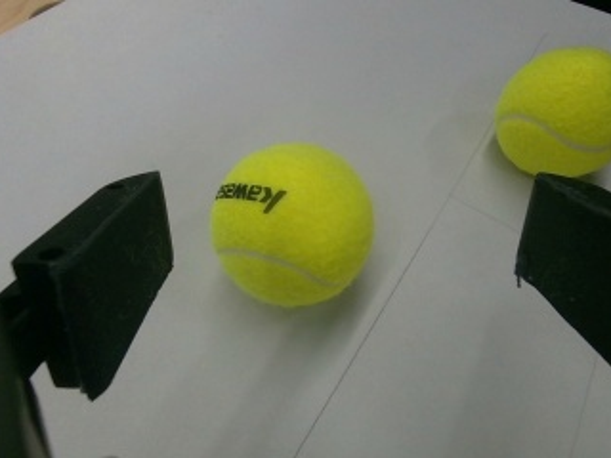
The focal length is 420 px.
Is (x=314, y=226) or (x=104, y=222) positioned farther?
(x=314, y=226)

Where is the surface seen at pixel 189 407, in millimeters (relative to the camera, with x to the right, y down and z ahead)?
(-46, 71, 166)

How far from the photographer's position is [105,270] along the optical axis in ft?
0.248

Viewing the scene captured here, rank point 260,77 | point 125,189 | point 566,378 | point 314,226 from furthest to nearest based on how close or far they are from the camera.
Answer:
point 260,77 > point 566,378 > point 314,226 > point 125,189

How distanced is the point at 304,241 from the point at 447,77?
199mm

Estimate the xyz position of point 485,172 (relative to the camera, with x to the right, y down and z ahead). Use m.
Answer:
(0.105, -0.033, 0.236)

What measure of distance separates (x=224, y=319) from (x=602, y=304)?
0.493 feet

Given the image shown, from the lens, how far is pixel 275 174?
14.7 cm

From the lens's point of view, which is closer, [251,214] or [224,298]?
[251,214]

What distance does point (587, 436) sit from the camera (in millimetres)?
166

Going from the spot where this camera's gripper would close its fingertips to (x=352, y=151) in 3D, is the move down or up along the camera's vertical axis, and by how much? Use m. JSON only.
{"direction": "up", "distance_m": 0.040}

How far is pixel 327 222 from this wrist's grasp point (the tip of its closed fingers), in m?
0.037

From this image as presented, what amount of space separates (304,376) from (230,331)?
38 mm

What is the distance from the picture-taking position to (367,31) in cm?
30.0

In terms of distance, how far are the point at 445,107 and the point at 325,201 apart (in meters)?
0.159

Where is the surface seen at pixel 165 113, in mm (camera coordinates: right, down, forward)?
(-83, -69, 248)

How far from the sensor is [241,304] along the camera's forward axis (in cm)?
19.0

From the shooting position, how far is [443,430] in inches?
6.50

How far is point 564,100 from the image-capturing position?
187mm

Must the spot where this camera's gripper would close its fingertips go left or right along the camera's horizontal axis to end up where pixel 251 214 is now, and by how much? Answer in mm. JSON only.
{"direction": "left", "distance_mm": 27}

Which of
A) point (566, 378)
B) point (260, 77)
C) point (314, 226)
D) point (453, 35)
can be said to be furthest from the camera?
point (453, 35)

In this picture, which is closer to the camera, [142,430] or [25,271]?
[25,271]

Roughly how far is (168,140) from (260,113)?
56mm

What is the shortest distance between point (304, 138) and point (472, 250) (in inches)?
4.44

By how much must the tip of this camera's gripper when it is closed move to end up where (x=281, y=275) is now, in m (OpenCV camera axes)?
(-0.017, 0.021, 0.040)

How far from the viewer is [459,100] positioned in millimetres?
267

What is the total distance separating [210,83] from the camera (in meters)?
0.264
